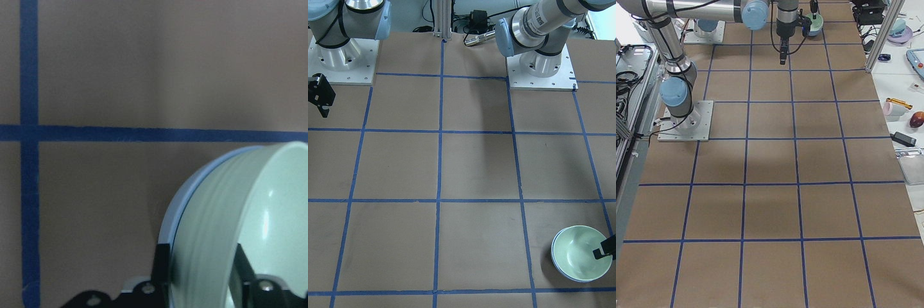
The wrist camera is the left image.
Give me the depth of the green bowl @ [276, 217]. approximately 217 mm
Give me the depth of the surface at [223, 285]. approximately 122 mm
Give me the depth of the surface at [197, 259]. approximately 133 mm
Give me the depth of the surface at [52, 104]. approximately 193 mm
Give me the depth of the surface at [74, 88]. approximately 197 mm
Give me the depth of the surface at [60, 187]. approximately 195 mm
